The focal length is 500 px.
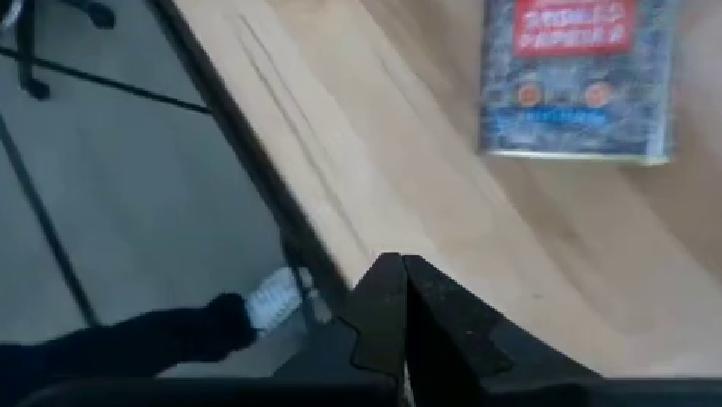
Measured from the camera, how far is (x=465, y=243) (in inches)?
9.26

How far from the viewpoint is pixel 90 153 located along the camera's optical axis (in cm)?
143.8

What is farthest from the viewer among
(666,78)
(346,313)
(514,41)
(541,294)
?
(541,294)

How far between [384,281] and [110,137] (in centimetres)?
148.8

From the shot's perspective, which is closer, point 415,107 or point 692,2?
point 692,2

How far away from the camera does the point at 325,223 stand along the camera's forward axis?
272mm

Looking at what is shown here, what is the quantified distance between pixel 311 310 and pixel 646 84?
18.4 cm

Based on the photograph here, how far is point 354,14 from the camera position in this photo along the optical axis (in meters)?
0.25

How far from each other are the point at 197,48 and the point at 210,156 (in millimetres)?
69

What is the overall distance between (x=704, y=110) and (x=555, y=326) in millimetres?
105

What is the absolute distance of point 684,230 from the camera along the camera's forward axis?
192mm

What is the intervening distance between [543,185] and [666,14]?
8.4 cm

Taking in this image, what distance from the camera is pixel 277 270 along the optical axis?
290 mm

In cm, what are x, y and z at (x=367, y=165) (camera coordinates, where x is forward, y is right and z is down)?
(25.6, 0.3, -2.0)

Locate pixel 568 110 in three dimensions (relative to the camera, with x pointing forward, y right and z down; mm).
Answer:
(165, 70, -31)

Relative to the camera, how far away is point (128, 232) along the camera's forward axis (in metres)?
1.38

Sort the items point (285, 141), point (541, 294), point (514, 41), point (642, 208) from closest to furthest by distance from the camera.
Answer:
point (514, 41), point (642, 208), point (541, 294), point (285, 141)

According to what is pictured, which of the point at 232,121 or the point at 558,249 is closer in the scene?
the point at 558,249

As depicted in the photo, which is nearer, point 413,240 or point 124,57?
point 413,240

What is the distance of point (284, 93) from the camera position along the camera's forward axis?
27.7 cm

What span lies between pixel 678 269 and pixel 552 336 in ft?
0.19

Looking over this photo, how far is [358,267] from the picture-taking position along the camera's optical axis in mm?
265

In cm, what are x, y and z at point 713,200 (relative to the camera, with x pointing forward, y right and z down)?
(18.7, 13.4, -0.1)
